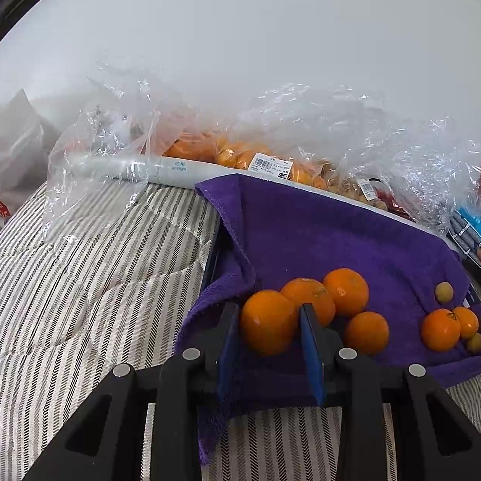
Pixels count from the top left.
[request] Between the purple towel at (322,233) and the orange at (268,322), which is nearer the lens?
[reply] The orange
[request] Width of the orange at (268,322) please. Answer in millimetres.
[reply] Approx. 31 mm
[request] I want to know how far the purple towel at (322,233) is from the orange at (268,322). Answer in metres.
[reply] Approx. 0.166 m
